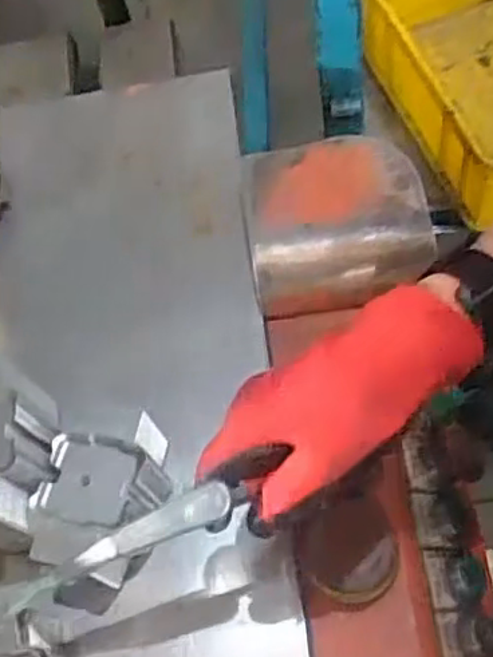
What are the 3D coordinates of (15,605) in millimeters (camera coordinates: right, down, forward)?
(-119, 143, 416)

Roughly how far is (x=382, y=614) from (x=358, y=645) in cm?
2.5

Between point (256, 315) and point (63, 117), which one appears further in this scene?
point (63, 117)

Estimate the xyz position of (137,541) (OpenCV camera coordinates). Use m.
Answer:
(-0.053, 0.104, 0.393)

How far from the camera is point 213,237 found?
24.77 inches

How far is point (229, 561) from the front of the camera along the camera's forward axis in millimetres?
509

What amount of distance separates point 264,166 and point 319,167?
41 millimetres

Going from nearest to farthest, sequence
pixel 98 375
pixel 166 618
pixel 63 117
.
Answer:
pixel 166 618
pixel 98 375
pixel 63 117

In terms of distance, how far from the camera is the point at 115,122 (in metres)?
0.69

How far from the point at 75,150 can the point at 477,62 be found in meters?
0.57

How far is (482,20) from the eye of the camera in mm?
1041

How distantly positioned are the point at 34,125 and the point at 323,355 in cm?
42.4

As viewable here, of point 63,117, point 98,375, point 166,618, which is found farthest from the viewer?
point 63,117

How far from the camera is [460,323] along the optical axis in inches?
14.51

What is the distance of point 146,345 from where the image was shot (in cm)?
59.6

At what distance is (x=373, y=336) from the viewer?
369mm

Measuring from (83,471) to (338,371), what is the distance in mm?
198

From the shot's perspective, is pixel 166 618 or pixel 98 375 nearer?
pixel 166 618

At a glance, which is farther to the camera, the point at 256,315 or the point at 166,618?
the point at 256,315

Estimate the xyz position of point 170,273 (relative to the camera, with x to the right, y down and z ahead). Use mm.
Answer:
(-56, -40, 620)

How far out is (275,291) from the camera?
0.59 metres

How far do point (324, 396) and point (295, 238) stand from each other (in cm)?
24.7

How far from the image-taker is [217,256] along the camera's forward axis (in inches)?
24.58
